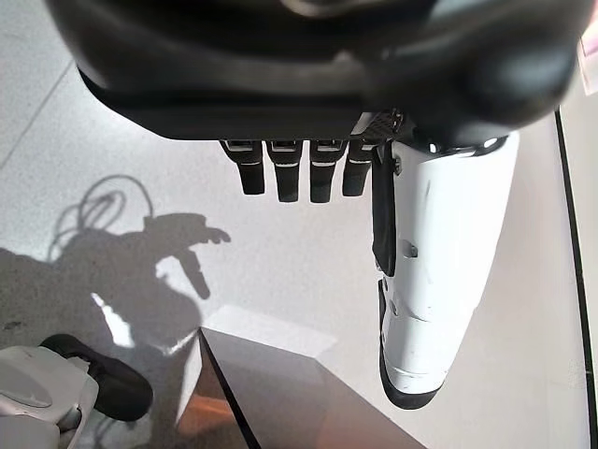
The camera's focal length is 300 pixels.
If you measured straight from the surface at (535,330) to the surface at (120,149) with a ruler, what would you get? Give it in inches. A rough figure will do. 62 in
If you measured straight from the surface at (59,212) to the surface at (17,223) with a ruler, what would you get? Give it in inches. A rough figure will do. 2 in
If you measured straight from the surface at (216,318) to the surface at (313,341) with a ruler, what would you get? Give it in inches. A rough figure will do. 10 in
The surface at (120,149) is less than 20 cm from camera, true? no
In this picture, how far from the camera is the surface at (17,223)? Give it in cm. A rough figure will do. 48 cm
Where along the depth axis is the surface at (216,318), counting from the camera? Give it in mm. 619 mm
